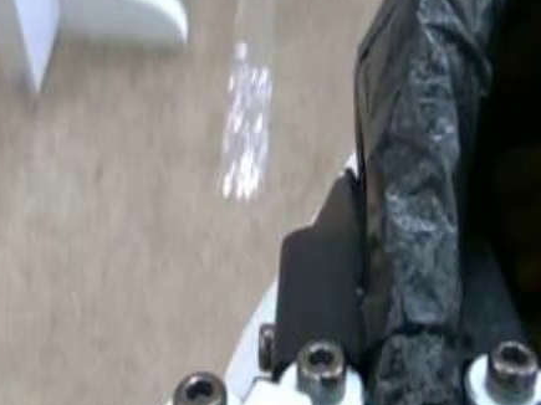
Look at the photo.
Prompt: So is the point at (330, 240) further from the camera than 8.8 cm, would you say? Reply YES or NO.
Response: YES

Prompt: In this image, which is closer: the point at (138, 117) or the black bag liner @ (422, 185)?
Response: black bag liner @ (422, 185)

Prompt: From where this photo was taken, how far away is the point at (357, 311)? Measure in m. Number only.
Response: 0.103

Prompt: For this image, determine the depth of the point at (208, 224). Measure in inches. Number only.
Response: 23.1

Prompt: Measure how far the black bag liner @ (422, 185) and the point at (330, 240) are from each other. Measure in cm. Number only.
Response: 2.1

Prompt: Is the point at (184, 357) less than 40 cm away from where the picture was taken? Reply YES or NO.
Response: NO

